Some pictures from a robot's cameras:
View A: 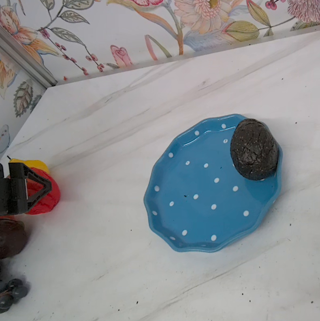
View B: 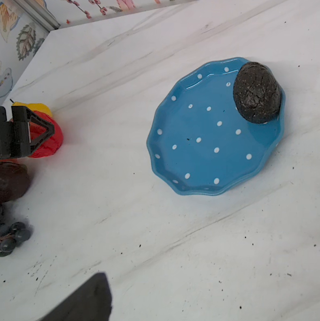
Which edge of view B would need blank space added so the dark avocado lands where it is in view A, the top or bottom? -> Top.
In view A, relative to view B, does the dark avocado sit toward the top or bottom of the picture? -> Bottom.
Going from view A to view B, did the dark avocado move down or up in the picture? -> Up.
